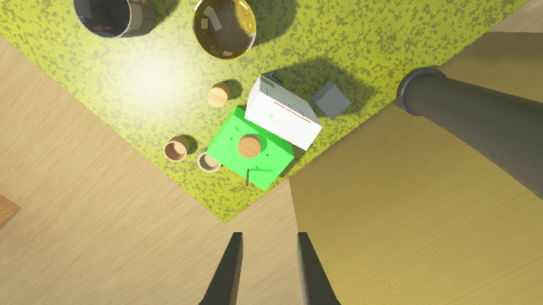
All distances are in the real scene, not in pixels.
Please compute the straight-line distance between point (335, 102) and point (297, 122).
130 mm

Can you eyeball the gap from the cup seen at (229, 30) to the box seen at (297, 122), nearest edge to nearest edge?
47 mm

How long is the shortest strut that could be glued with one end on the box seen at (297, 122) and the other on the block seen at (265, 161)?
32 mm

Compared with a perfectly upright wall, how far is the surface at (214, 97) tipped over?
90°

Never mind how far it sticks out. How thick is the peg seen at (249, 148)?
40 mm

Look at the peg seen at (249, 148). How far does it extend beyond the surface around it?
19 mm

